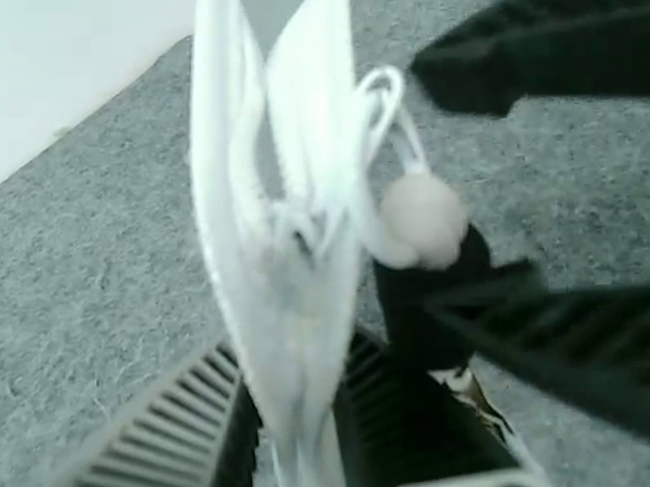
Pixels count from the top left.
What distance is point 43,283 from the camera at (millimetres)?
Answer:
339 millimetres
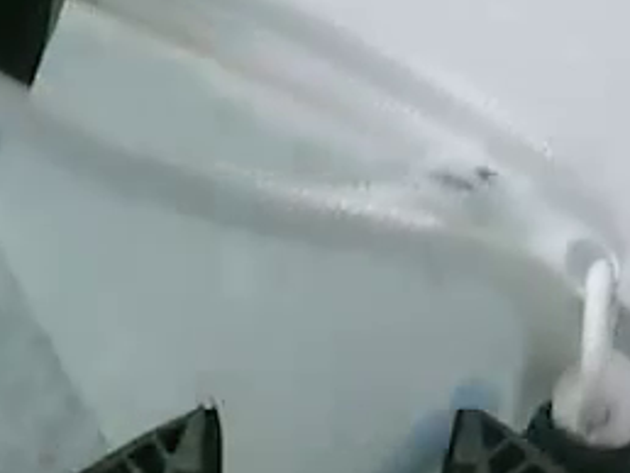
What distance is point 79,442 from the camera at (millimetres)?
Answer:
343 millimetres
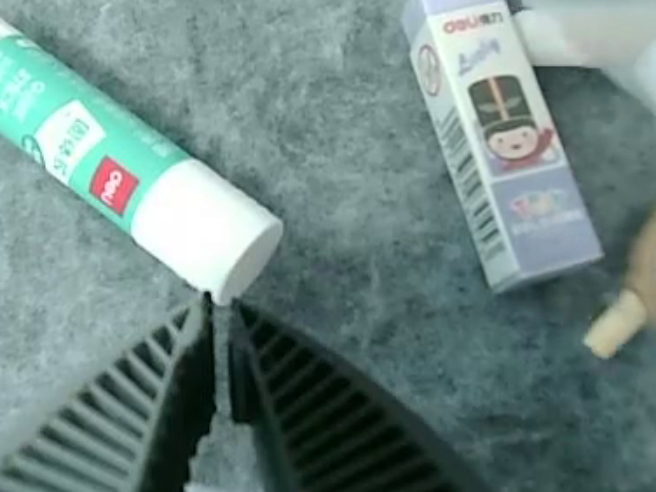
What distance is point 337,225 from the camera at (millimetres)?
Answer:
173 millimetres
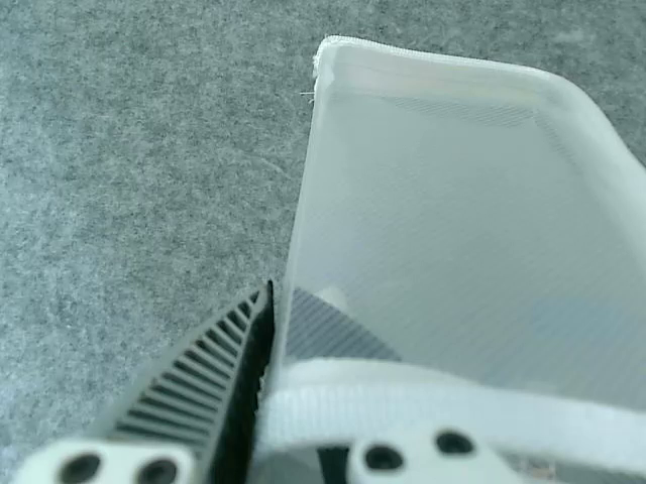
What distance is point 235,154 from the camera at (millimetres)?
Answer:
220 millimetres
